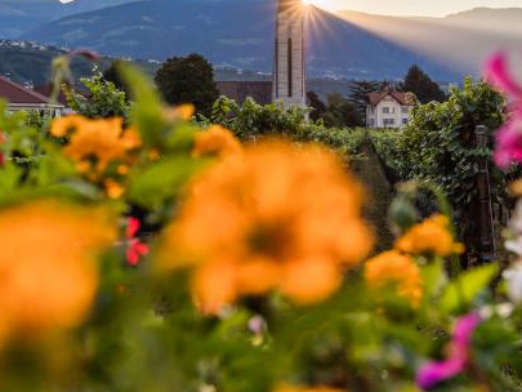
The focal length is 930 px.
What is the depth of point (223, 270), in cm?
24.6
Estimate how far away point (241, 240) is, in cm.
24.6
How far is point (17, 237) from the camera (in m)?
0.24
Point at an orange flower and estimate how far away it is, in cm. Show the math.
Location: (267, 226)
Endpoints: (161, 254), (360, 200)
Apparent span = sqrt((360 - 161)^2 + (254 - 200)^2) = 206 px
Actual span ≈ 5.5 cm
Distance from the camera = focal length * actual span / apparent span = 930 * 5.5 / 206 = 24.8 cm
